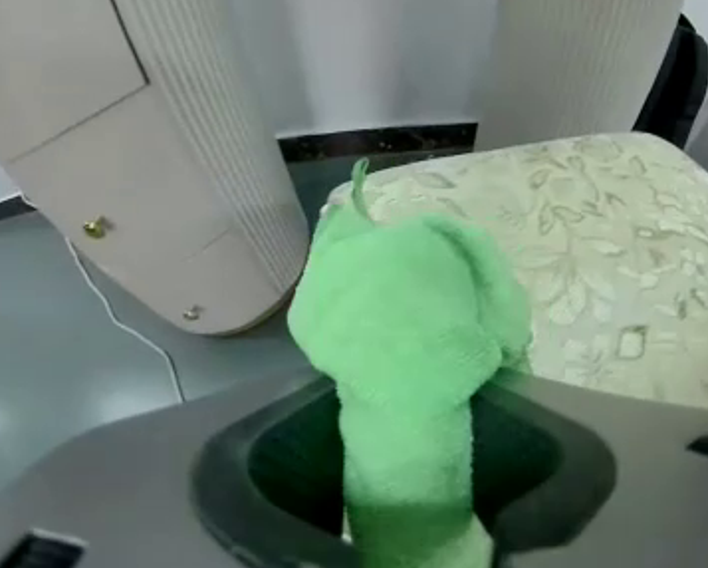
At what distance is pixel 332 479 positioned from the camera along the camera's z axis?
0.107m

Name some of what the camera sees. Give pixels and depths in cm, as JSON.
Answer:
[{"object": "green cloth", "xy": [411, 326], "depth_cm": 9.0}]

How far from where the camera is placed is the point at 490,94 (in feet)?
1.307

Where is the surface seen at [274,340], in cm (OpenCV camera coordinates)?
(-14.7, 10.7, 56.7)

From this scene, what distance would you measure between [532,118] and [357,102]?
0.480m

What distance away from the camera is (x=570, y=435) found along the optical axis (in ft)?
0.198

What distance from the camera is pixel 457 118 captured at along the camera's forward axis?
712 mm

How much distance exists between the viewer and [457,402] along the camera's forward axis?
0.289ft

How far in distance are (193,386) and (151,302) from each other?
0.182m

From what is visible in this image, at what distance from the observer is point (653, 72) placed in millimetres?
224

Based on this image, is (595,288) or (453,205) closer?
(595,288)

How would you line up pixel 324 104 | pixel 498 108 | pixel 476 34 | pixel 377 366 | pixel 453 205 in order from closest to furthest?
pixel 377 366 → pixel 453 205 → pixel 498 108 → pixel 476 34 → pixel 324 104

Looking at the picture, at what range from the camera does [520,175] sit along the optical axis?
16.4 centimetres

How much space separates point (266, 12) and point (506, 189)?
0.675 metres

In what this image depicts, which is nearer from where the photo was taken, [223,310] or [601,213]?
[601,213]

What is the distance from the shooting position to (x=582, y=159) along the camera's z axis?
0.166 meters

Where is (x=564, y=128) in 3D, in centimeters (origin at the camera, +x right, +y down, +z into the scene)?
(30.6, -21.7, 33.1)

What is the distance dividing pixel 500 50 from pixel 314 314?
0.475 meters
